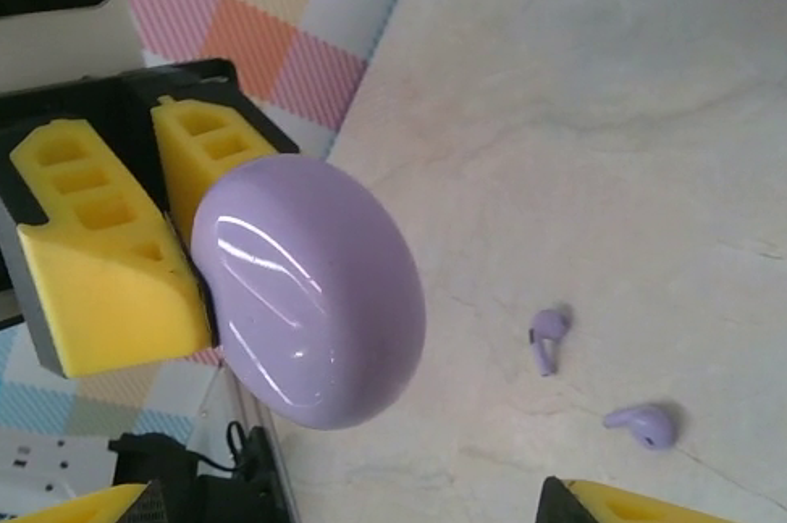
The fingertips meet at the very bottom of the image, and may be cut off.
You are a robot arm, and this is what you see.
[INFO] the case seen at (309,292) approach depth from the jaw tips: 19 mm.
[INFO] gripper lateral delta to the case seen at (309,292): Left by 6 mm.
